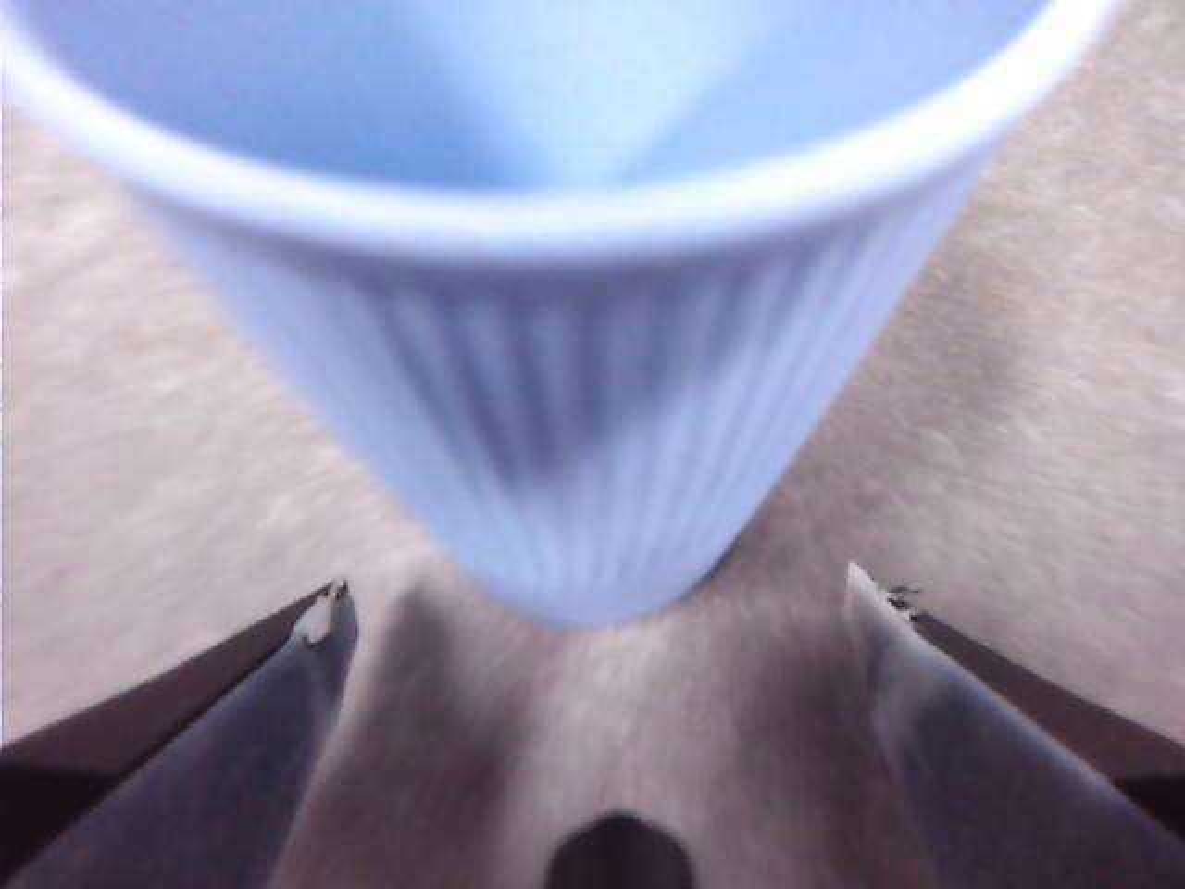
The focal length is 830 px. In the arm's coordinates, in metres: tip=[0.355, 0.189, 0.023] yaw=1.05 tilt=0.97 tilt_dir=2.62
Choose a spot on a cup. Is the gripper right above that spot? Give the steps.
Cup: at (558, 371)
Going straight down, the gripper lands at: (606, 603)
Offset right in the picture ≈ -0.005 m
Offset up in the picture ≈ -0.020 m, after correcting for the viewing angle (in raw pixels, the point is above the landing spot)
Picture right, in the arm's axes = (cos(yaw), sin(yaw)) = (cos(1.05), sin(1.05)) = (0.498, 0.867)
Picture up, in the arm's axes = (-sin(yaw), cos(yaw)) = (-0.867, 0.498)
Move = offset right × picture right + offset up × picture up = -0.005 × (0.498, 0.867) + (-0.020) × (-0.867, 0.498) = (0.015, -0.014) m
Goal = tip + move = (0.355, 0.189) + (0.015, -0.014) = (0.370, 0.175) m
Distance to move = √(0.015² + (-0.014)²) = 0.021 m
Lined up (within 0.02 m)? 0.021 ≥ 0.02, so no
